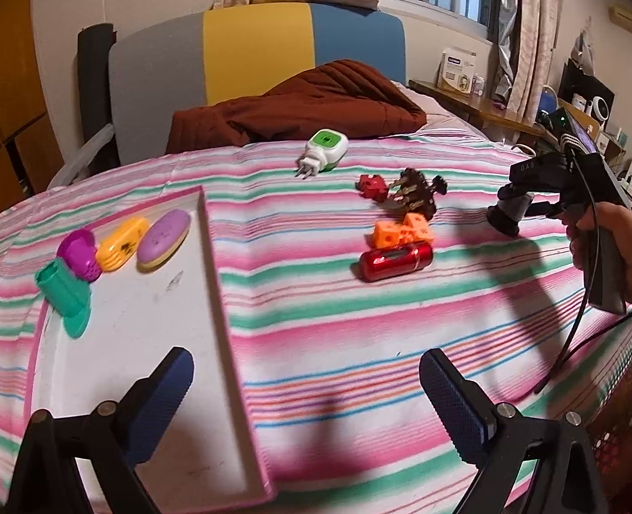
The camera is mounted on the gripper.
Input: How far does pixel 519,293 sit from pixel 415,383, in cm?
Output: 16.8cm
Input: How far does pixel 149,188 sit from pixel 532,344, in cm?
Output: 50.5cm
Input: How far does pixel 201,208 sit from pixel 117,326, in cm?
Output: 16.3cm
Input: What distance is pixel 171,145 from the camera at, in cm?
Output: 43.9cm
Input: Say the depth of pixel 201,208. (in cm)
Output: 29.8cm
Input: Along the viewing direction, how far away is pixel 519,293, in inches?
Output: 9.2in
